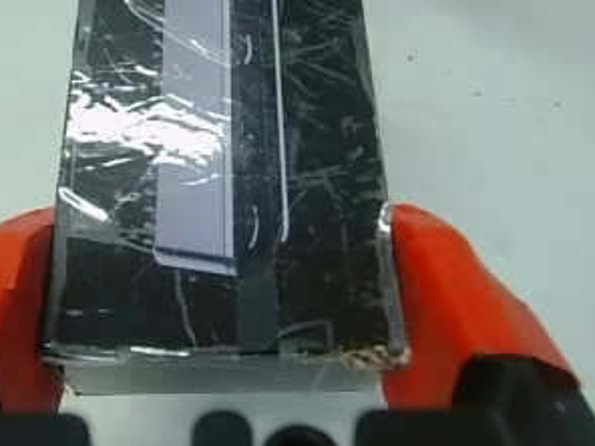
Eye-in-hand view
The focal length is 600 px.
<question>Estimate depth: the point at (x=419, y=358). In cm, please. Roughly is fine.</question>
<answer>10 centimeters</answer>
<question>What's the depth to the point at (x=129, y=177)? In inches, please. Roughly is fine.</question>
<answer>4 inches</answer>
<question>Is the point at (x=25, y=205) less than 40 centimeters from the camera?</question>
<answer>yes</answer>
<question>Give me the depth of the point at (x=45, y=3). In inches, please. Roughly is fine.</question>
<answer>10 inches</answer>
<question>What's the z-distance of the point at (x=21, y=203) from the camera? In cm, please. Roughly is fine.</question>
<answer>19 centimeters</answer>
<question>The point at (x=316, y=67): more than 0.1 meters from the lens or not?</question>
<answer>yes</answer>
